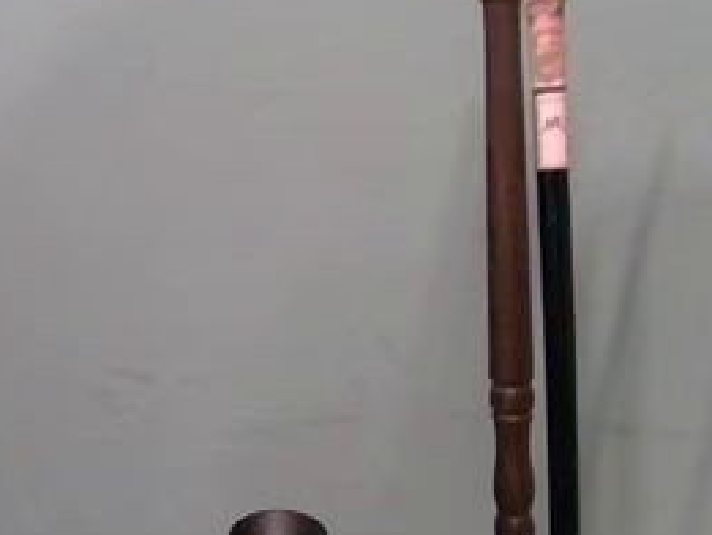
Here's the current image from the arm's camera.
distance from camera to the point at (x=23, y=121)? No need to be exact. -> 63 centimeters.
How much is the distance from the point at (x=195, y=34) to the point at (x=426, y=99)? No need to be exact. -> 14 centimeters.
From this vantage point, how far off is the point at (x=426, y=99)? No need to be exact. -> 47 centimeters.
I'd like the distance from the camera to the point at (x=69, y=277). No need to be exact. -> 61 centimeters.
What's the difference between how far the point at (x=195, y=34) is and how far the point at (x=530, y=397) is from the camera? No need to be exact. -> 22 centimeters.
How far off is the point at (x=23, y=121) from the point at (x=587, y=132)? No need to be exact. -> 35 centimeters.
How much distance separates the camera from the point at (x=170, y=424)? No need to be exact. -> 58 centimeters.
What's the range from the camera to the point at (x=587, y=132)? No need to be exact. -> 43 centimeters.
